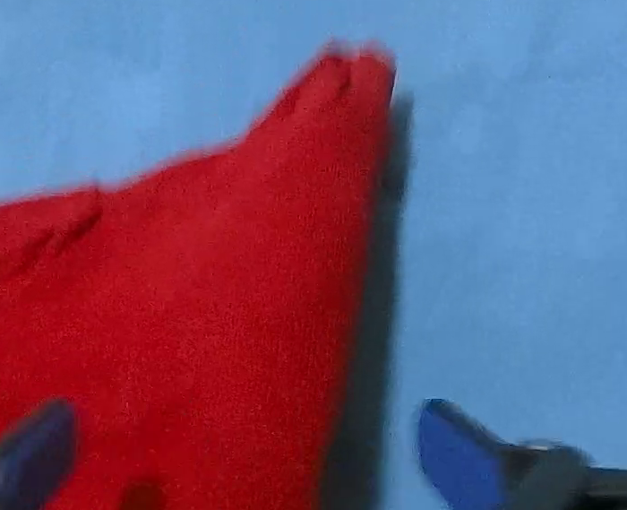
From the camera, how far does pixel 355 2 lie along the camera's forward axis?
39.1 centimetres

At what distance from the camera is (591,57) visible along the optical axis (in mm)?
279

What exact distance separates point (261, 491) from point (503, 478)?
0.224 feet

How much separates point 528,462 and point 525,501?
0.052 feet

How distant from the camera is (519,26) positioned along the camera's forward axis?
0.317 m

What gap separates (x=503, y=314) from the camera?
194 millimetres

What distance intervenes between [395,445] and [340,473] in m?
0.017

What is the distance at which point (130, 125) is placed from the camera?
354 mm

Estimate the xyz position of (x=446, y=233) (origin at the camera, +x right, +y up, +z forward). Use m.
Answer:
(0.045, 0.007, 0.225)

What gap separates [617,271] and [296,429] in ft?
0.361

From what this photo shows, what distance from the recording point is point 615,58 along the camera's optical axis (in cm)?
27.3

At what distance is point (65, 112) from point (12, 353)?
0.754ft

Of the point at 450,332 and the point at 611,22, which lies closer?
the point at 450,332

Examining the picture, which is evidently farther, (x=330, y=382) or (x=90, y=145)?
(x=90, y=145)

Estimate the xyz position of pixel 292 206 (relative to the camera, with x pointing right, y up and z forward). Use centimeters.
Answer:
(-0.6, 1.4, 19.9)

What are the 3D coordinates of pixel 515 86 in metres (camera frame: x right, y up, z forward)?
(0.089, 0.073, 0.279)

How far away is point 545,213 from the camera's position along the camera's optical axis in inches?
8.60

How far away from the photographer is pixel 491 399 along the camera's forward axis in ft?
0.575

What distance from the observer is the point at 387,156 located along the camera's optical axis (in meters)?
0.264

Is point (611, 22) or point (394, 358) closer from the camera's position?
point (394, 358)

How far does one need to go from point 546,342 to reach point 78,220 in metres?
0.174
